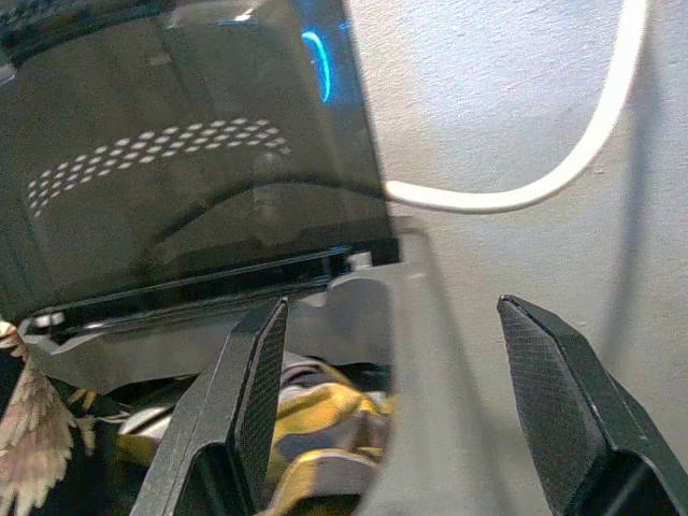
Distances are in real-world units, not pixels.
how far away is the spot at pixel <672, 110> from the spot at pixel <46, 178>
Reply in plain English.
I'd say 637 millimeters.
how far away is the spot at pixel <192, 165> from the spot at pixel <447, 335>
Reply in plain English.
I'd say 278 millimeters.
how far away is the spot at pixel <334, 139> from the spot at pixel <10, 499>
Reply in plain English.
I'd say 306 millimeters.
Please compare the spot at pixel <10, 499> and the spot at pixel <446, 61> and say which is nearer to the camera. Reply in plain English.
Should be the spot at pixel <10, 499>.
Please tell me the depth of the spot at pixel <672, 110> as seen from the camera. Reply in plain English.
Estimated at 443 millimeters.
How far away from the viewer does the spot at pixel <447, 335> sit? Reply in plain English.
It's roughly 262 millimeters from the lens.
Range to the spot at pixel <46, 178>? Reply in plain English.
Somewhere near 422 millimeters.
distance from camera to the spot at pixel <334, 139>? Reply in plain English.
363 millimeters from the camera.
